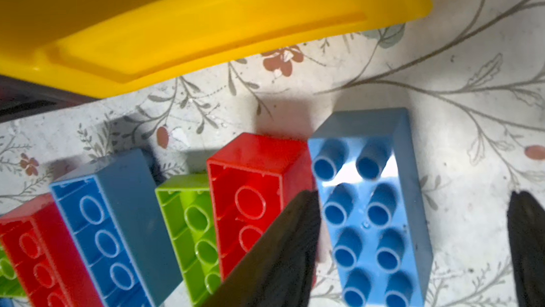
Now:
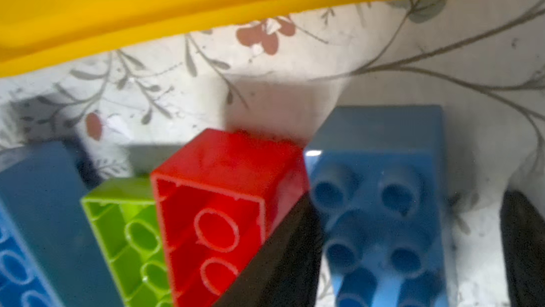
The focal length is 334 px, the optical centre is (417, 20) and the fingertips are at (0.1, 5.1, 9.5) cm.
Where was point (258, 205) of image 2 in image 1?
[277, 179]
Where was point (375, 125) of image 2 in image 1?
[359, 122]
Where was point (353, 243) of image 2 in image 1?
[342, 205]
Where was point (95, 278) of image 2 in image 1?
[161, 256]
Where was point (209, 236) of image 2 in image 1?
[244, 208]
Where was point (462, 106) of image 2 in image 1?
[421, 107]
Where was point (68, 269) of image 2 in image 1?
[143, 248]
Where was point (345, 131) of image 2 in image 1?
[337, 126]
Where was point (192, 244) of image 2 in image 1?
[233, 214]
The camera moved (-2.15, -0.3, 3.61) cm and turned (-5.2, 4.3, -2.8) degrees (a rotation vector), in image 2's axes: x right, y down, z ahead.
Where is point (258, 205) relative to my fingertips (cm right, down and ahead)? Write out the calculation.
Match in image 1: (277, 179)
Lens distortion: small
With the camera's turn undone = (277, 179) rotated by (5.2, -4.3, 2.8) degrees = (246, 141)
Disparity in y = 141 − 205 = -64 px
Pixels from centre = 141 − 20 = 121 px
Depth = (focal length × move down − pixels from centre × move ahead) / disparity = (334 × (-0.3) − 121 × 3.61) / (-64) = (-100.2 − 436.81) / (-64) = -537.01 / (-64) = 8.4 cm
Right of the camera ≈ -4.0 cm
Down from the camera ≈ 4.3 cm
From the fingertips = (right, down, depth) − fingertips = (-4.0, 4.3, 8.4) − (0.1, 5.1, 9.5) = (-4.1, -0.8, -1.1) cm
Would closing now pinch that exact spot? maybe
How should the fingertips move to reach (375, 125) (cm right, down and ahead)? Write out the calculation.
Match in image 1: (359, 122)
Lens distortion: small
With the camera's turn undone = (359, 122) rotated by (5.2, -4.3, 2.8) degrees = (330, 88)
Disparity in x = 330 − 375 = -45 px
Pixels from centre = 330 − 417 = -87 px
Depth = (focal length × move right − pixels from centre × move ahead) / disparity = (334 × (-2.15) − (-87) × 3.61) / (-45) = (-718.1 − (-314.07)) / (-45) = -404.03 / (-45) = 9.0 cm
Right of the camera ≈ -1.1 cm
Down from the camera ≈ 2.6 cm
From the fingertips = (right, down, depth) − fingertips = (-1.1, 2.6, 9.0) − (0.1, 5.1, 9.5) = (-1.2, -2.5, -0.5) cm
Would closing now pinch that exact spot? no
